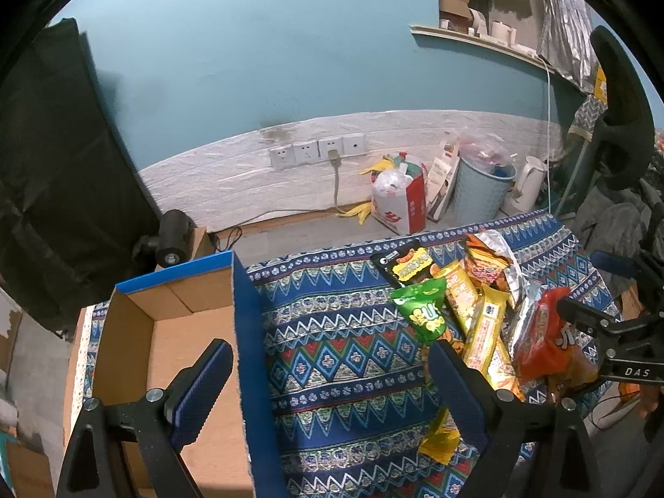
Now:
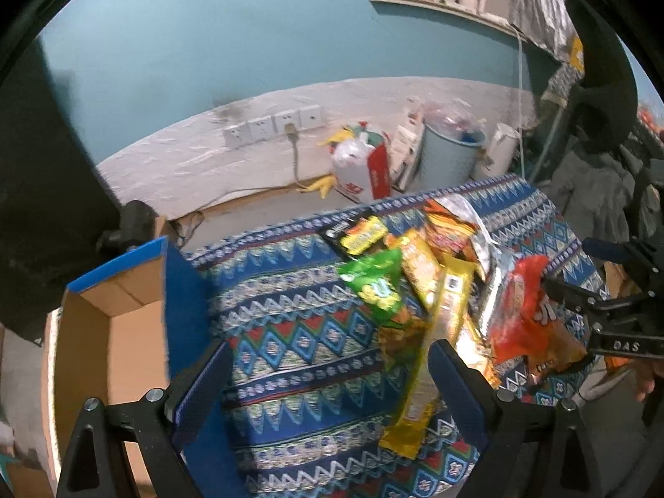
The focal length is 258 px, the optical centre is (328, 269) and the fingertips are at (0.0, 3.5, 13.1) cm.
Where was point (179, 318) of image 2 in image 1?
[244, 328]
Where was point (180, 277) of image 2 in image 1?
[243, 290]
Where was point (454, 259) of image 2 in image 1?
[490, 289]
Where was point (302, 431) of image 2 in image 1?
[350, 437]
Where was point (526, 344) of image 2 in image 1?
[547, 366]
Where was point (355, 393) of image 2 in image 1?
[399, 404]
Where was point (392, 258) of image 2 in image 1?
[438, 286]
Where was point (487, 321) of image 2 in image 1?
[515, 345]
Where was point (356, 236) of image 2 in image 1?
[406, 265]
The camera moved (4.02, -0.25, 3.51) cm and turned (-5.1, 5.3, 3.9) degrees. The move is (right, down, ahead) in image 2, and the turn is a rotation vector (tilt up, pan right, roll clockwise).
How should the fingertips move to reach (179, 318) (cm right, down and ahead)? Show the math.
Match in image 1: (244, 328)
Lens distortion: too large to triangulate
Depth ≈ 23.0 cm
Right of the camera ≈ -15.4 cm
Down from the camera ≈ 5.1 cm
Offset = (right, down, depth) − fingertips = (-15.4, 5.1, 23.0) − (0.0, 3.5, 13.1) = (-15.4, 1.6, 9.9) cm
Between the fingers? no
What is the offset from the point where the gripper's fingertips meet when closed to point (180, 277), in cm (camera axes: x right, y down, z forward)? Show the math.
Match in image 1: (243, 290)
Lens distortion: too large to triangulate
Depth ≈ 26.3 cm
Right of the camera ≈ -17.2 cm
Down from the camera ≈ 1.0 cm
Offset = (right, down, depth) − fingertips = (-17.2, 1.0, 26.3) − (0.0, 3.5, 13.1) = (-17.2, -2.5, 13.2) cm
Between the fingers? no
